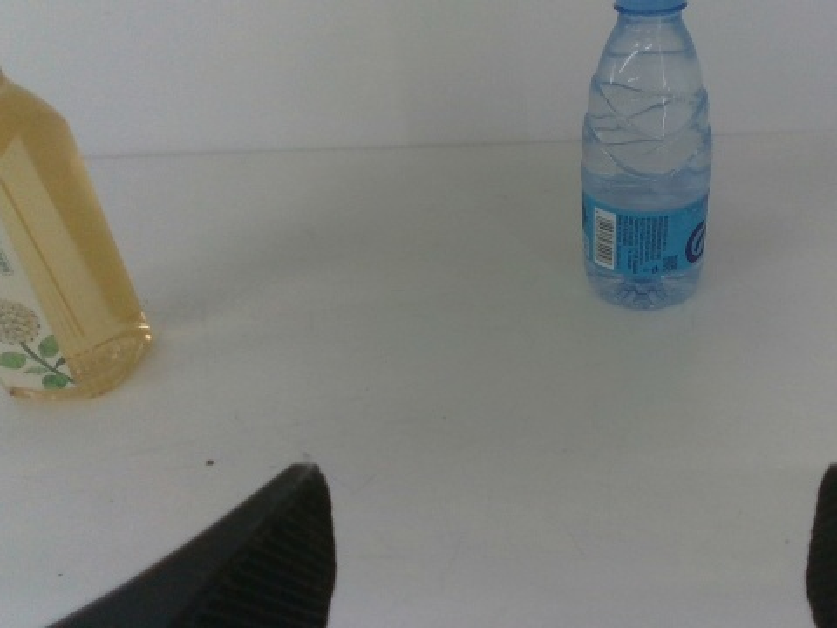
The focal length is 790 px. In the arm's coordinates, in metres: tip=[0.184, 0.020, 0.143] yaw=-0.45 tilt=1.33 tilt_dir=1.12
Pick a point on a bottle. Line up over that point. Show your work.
Bottle: at (647, 131)
Going straight down, the gripper lands: below the picture
Error right in the picture ≈ 0.046 m
Error up in the picture ≈ 0.269 m
Picture right, in the arm's axes = (cos(yaw), sin(yaw)) = (cos(-0.45), sin(-0.45)) = (0.900, -0.435)
Picture up, in the arm's axes = (-sin(yaw), cos(yaw)) = (0.435, 0.900)
Move = error right * picture right + error up * picture up = 0.046 * (0.900, -0.435) + 0.269 * (0.435, 0.900) = (0.158, 0.222) m
New position = tip + move = (0.184, 0.020) + (0.158, 0.222) = (0.342, 0.242) m
Length of the move = sqrt(0.158^2 + 0.222^2) = 0.272 m
Lined up already (within 0.02 m)? 0.272 >= 0.02, so no
